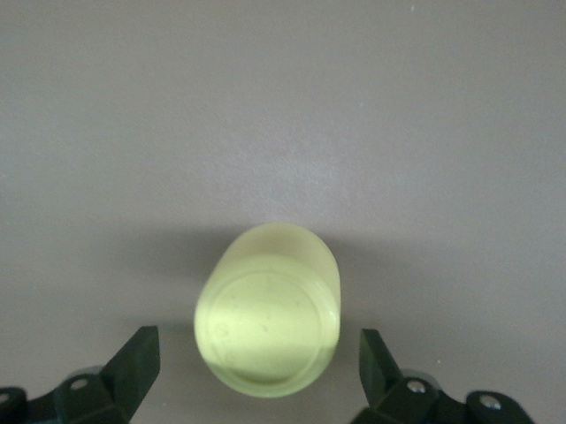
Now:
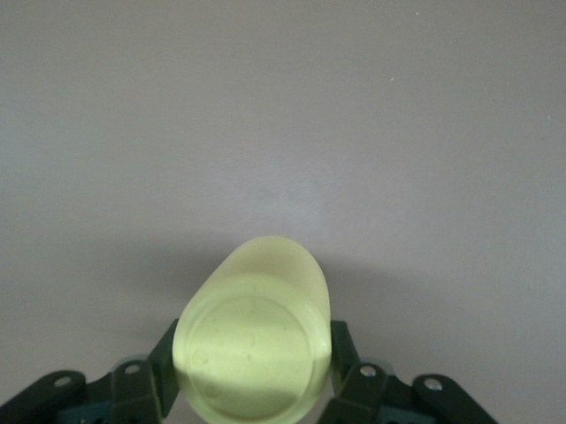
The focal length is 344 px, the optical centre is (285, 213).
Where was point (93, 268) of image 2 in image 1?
[91, 249]
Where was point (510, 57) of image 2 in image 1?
out of view
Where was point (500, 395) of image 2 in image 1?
[548, 361]
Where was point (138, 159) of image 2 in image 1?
[129, 125]
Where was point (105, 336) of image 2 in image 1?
[111, 322]
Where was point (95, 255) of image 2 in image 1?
[91, 235]
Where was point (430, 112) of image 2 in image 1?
[457, 48]
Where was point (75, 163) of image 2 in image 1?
[60, 135]
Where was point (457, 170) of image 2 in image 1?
[492, 113]
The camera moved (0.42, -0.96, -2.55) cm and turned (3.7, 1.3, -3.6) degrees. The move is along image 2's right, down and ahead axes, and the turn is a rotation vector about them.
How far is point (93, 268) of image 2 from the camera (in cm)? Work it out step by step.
Same point in image 1: (91, 249)
Lens distortion: small
Corrected for the turn = (91, 249) rotated by (-3.7, -1.3, 3.6) degrees = (76, 259)
Shift in x = 76 - 93 = -17 px
Pixels from centre = 76 - 285 = -209 px
Depth = (focal length * move right - pixels from centre * move ahead) / shift = (344 * 0.42 - (-209) * (-2.55)) / (-17) = (144.48 - 532.95) / (-17) = -388.47 / (-17) = 22.9 cm
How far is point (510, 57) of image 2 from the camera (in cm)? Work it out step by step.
Same point in image 1: out of view, so can't triangulate
Depth by eye: about 24.6 cm
